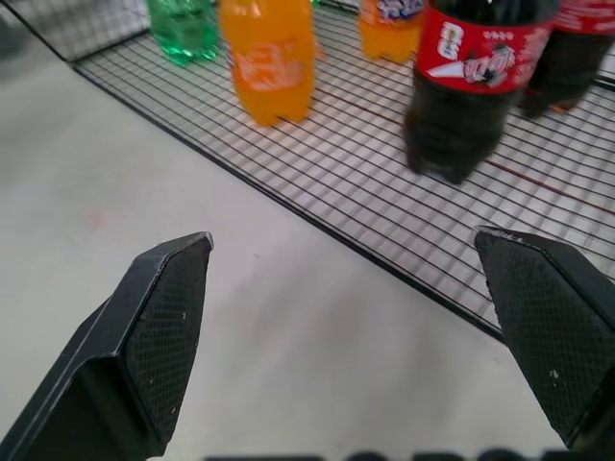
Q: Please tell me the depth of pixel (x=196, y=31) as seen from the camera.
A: 35.1 cm
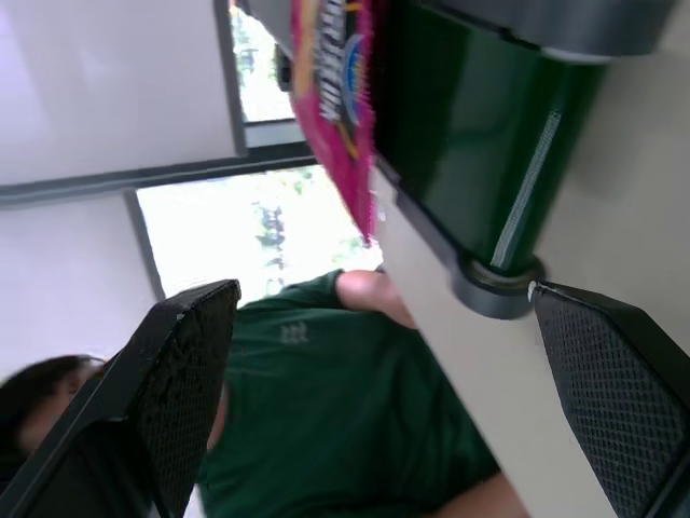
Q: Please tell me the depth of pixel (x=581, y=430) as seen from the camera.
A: 8.3 cm
